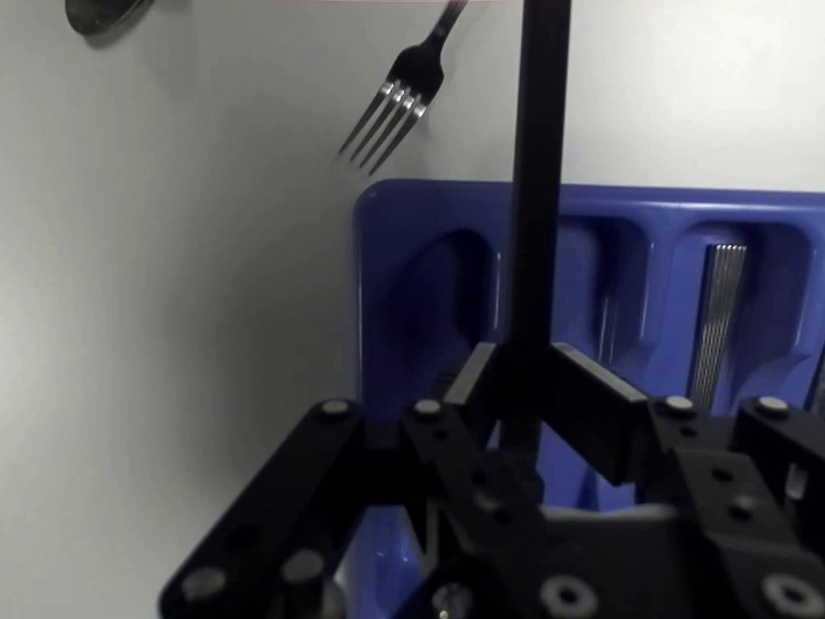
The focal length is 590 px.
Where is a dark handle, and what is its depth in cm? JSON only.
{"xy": [437, 37], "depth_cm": 29.5}
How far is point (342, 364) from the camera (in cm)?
34.8
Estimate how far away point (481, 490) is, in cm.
9.3
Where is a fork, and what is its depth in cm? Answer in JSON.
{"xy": [406, 91], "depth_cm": 30.4}
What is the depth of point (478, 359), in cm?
15.6
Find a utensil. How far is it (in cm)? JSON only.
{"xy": [724, 267], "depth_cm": 30.1}
